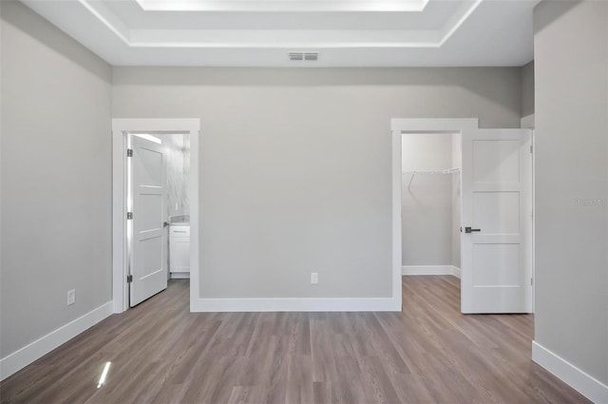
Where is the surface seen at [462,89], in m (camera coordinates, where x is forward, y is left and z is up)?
(3.34, -1.78, 1.26)

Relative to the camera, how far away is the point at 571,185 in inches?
78.8

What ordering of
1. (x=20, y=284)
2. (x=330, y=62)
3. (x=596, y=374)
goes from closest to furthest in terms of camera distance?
(x=596, y=374) → (x=20, y=284) → (x=330, y=62)

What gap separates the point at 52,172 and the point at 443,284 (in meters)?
4.76

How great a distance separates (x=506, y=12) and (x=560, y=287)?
2.13 metres

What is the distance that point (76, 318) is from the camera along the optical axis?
9.04ft

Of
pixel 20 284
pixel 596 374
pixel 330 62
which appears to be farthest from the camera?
pixel 330 62

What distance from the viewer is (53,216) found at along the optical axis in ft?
8.27

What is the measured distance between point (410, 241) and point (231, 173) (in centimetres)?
319

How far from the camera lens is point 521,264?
320 centimetres

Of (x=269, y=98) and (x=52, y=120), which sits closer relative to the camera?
(x=52, y=120)

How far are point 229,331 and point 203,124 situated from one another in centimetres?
220

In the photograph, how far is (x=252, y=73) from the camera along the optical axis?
331 cm

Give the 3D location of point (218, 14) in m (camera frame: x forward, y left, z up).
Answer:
(2.62, 0.75, 1.65)

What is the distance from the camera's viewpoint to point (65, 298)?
8.67 ft

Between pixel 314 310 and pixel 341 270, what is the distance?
1.75 ft

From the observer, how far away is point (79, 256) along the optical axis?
2.82 metres

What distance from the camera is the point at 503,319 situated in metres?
3.07

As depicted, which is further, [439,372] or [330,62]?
[330,62]

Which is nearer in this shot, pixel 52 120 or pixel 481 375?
pixel 481 375

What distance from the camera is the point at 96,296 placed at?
9.98 feet

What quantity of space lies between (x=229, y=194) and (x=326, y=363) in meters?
1.97

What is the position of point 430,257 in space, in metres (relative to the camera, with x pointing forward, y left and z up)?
(4.90, -2.10, -0.91)
